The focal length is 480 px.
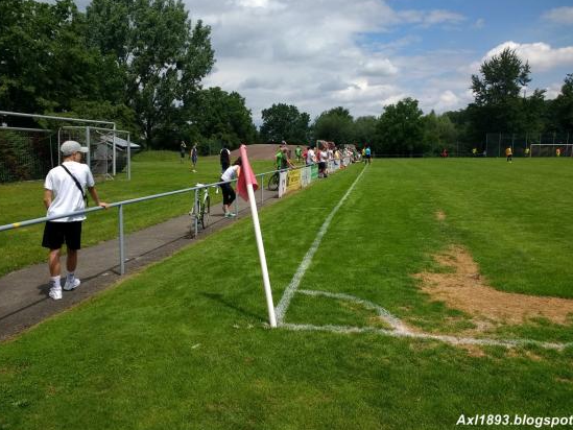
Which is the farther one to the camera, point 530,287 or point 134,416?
point 530,287

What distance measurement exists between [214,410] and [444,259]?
5517 mm

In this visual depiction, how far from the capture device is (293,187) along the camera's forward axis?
20.6 m

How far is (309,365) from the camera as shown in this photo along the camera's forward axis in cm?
411

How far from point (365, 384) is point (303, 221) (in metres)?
8.25

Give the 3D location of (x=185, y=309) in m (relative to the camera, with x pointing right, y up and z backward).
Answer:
(-1.17, -1.09, -5.59)

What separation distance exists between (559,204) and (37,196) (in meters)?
17.4

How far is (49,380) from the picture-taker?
3.99 metres

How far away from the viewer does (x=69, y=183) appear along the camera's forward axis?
240 inches

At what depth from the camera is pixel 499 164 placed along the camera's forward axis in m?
46.2

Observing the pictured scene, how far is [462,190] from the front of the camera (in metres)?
19.6

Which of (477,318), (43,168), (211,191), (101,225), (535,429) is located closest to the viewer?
(535,429)

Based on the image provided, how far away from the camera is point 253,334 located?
189 inches

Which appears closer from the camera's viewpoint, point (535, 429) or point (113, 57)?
point (535, 429)

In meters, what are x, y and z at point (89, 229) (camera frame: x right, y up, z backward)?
(-4.58, -0.33, -11.22)

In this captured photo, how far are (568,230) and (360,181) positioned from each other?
48.8ft

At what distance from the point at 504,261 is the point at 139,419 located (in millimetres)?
6305

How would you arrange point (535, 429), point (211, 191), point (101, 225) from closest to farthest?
point (535, 429) < point (101, 225) < point (211, 191)

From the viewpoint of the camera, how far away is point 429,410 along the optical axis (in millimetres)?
3419

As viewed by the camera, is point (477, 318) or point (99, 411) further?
point (477, 318)

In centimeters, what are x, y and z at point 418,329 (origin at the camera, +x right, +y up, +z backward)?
(132, -115, -489)

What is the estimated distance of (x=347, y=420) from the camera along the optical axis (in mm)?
3320

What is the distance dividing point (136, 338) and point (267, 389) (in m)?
1.71
